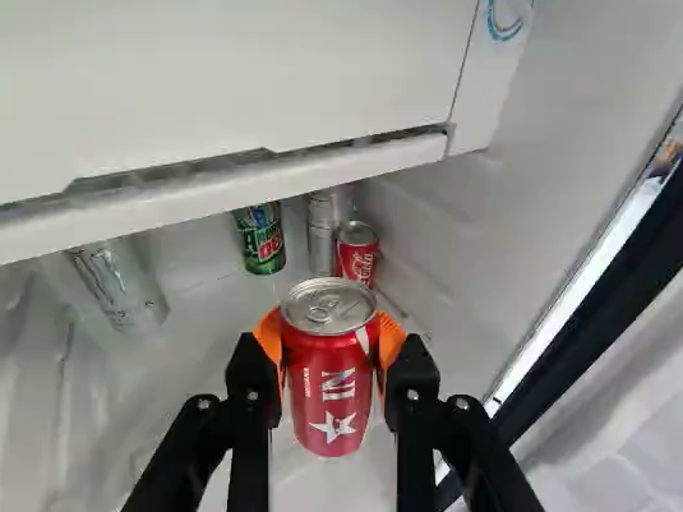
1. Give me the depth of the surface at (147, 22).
Roughly 0.096 meters
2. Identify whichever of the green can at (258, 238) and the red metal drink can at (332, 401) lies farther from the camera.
The green can
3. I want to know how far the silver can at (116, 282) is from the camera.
Roughly 0.315 meters
